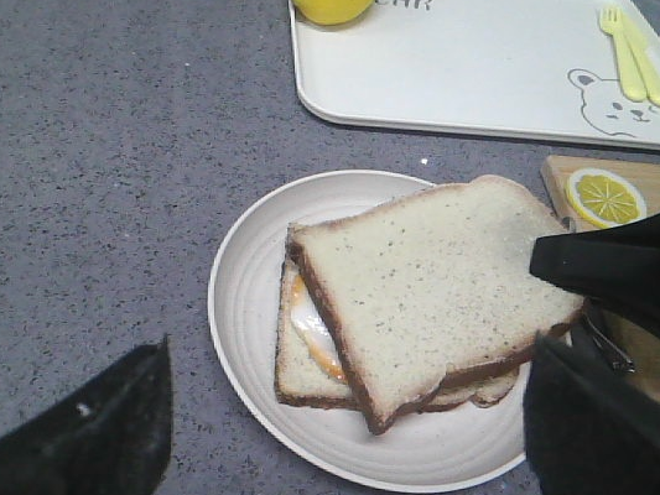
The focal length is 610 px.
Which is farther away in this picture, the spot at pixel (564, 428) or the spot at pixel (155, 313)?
spot at pixel (155, 313)
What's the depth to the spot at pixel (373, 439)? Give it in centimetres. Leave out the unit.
29.8
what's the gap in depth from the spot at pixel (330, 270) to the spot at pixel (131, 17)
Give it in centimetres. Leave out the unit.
16.8
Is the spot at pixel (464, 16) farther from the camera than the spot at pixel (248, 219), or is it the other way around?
spot at pixel (464, 16)
